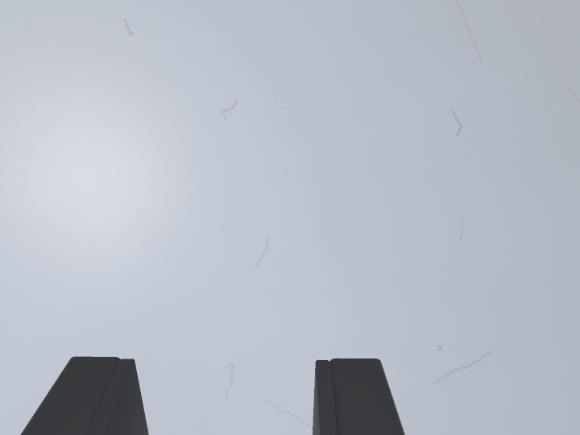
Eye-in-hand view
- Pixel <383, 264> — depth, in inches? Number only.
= 5.7
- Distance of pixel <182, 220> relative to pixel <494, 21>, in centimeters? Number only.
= 14.4
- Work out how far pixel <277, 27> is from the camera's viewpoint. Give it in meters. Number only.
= 0.157
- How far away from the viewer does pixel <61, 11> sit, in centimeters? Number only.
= 13.7
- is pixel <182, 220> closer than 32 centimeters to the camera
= yes
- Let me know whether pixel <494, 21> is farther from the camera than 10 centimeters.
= yes
